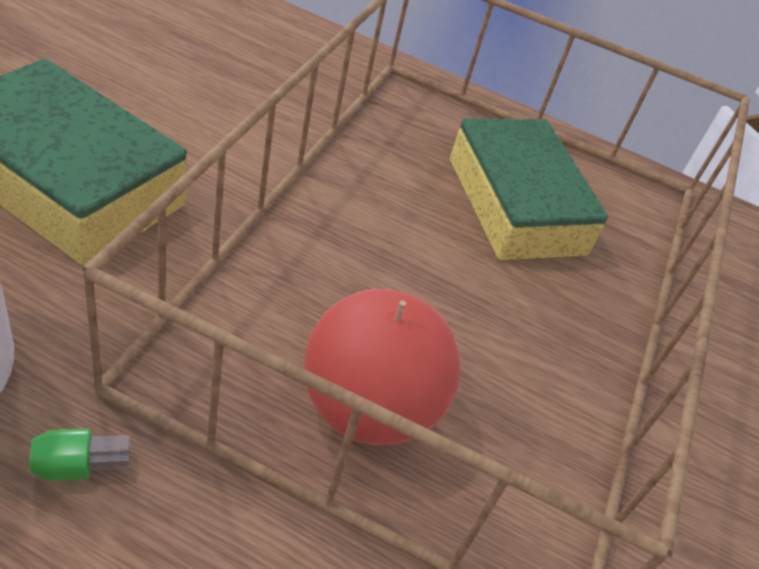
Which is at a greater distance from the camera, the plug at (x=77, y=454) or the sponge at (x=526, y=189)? The sponge
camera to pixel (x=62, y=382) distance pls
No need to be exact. 0.34 m
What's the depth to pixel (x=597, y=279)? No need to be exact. 0.46 m
